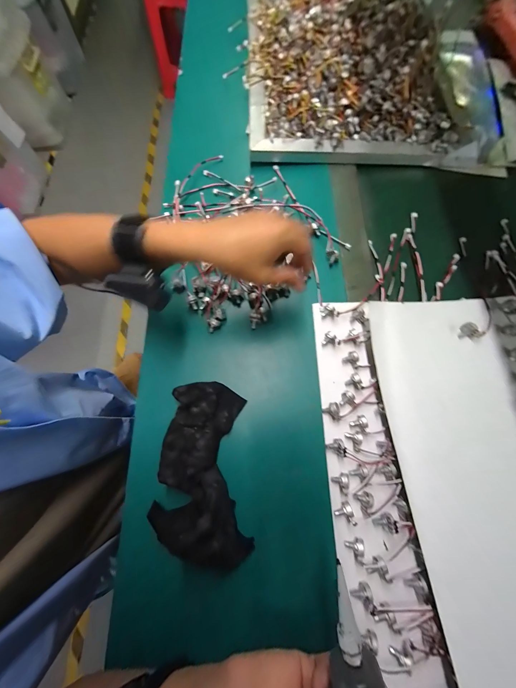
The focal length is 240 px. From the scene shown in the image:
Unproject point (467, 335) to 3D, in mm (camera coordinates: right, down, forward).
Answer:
(284, -11, 324)

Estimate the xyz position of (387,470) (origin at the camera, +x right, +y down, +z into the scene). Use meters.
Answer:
(0.156, 0.153, 0.289)

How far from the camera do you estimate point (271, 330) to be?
0.45 metres

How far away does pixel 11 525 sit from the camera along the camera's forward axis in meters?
0.21

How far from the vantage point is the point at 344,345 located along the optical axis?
1.141 feet

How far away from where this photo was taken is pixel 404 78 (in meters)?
0.40

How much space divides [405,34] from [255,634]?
35.59 inches

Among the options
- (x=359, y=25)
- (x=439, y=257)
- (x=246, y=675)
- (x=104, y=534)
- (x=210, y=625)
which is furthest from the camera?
(x=359, y=25)

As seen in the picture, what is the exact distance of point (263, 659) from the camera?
186mm

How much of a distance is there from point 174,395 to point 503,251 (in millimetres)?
566

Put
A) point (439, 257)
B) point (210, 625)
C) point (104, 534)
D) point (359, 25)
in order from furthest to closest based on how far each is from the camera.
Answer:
point (359, 25), point (439, 257), point (104, 534), point (210, 625)

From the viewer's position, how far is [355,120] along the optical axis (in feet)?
1.40

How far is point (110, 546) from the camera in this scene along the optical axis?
1.087ft

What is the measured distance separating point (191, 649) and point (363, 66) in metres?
0.83

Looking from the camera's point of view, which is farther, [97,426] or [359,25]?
[359,25]

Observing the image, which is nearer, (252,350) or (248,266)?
(248,266)

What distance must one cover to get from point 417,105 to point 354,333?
17.66 inches

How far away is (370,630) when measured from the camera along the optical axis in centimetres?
24.7

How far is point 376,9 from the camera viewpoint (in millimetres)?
444

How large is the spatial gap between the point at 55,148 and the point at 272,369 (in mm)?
1914

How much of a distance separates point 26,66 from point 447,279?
2.04 metres

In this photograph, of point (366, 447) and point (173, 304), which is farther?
point (173, 304)

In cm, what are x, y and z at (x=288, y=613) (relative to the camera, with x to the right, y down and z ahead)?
(2.9, 25.2, 22.3)
